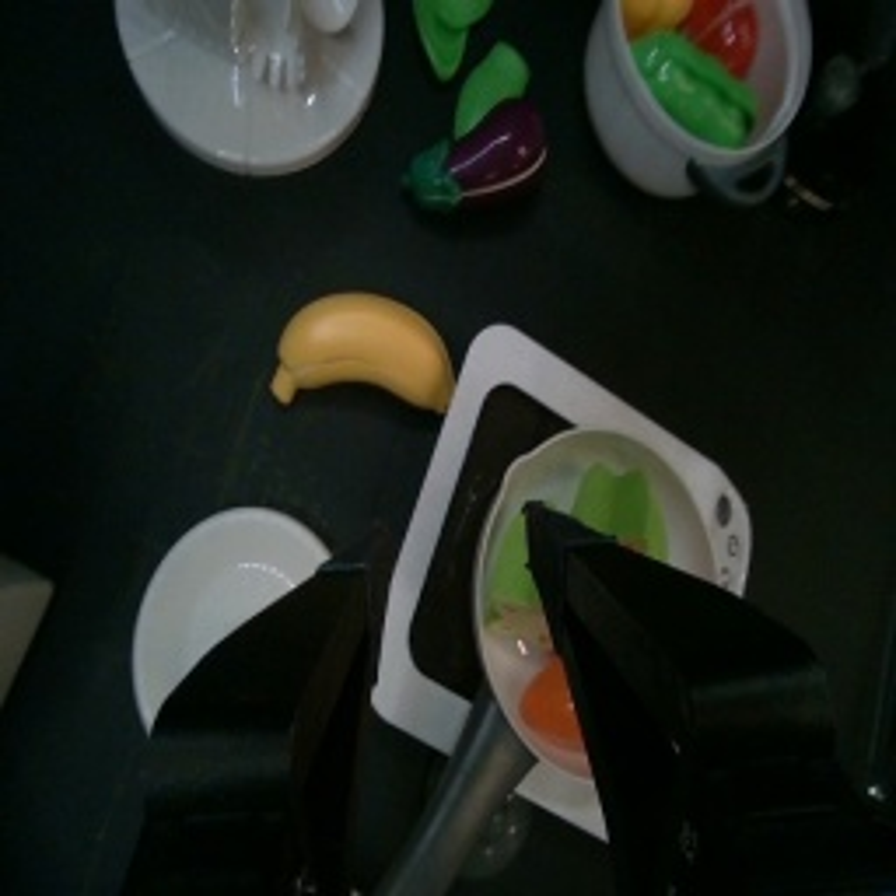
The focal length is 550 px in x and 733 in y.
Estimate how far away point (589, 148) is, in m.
0.316
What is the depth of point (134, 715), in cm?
25.7
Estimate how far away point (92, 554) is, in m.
0.259
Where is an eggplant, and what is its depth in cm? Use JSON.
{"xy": [488, 159], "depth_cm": 27.8}
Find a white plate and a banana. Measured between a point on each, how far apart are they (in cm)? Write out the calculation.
White plate: pixel (246, 71), depth ≈ 27.6 cm
Banana: pixel (365, 341), depth ≈ 26.1 cm
Gap in the image plane ≈ 12.3 cm
Depth gap = 27.6 - 26.1 = 1.5 cm
Distance = √(gap in the image plane² + depth gap²) = √(12.3² + 1.5²) = 12.4 cm
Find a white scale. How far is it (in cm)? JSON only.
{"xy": [488, 439], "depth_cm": 26.5}
